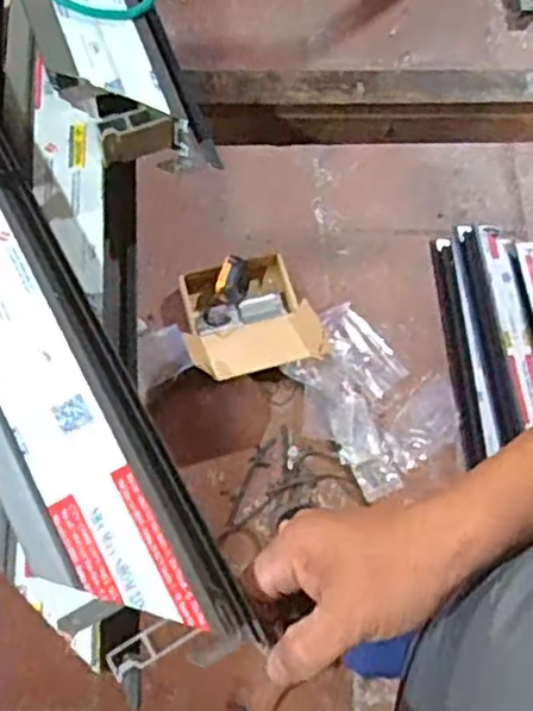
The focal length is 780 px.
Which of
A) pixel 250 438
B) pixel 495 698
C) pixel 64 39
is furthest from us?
pixel 250 438

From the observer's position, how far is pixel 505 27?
169.5 centimetres

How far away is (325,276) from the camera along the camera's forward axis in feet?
4.820

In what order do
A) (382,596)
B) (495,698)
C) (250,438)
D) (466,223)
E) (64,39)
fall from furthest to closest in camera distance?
(466,223)
(250,438)
(64,39)
(382,596)
(495,698)

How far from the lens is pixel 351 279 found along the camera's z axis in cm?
147.2

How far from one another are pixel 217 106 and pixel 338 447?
87.1 centimetres

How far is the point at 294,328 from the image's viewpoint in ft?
4.352

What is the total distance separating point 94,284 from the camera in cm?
48.7

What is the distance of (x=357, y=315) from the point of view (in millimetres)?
1446

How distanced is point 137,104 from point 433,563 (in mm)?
320

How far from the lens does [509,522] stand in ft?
1.365

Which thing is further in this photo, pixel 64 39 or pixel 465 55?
pixel 465 55

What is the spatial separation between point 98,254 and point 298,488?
0.908 metres

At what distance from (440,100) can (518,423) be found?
2.896 ft

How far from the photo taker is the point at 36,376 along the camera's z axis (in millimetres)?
423

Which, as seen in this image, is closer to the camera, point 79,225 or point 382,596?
point 382,596

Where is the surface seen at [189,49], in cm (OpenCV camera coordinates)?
(-16.2, -64.9, 160.6)

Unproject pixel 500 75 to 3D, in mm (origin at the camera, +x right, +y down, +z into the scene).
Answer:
(186, -224, 620)

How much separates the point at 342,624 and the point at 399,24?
4.882 ft

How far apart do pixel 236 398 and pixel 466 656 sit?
98.7cm

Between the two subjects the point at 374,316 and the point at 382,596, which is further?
the point at 374,316

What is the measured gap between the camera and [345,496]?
134.7 centimetres

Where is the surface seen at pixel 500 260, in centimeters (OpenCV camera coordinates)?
(41.8, -17.4, 142.2)
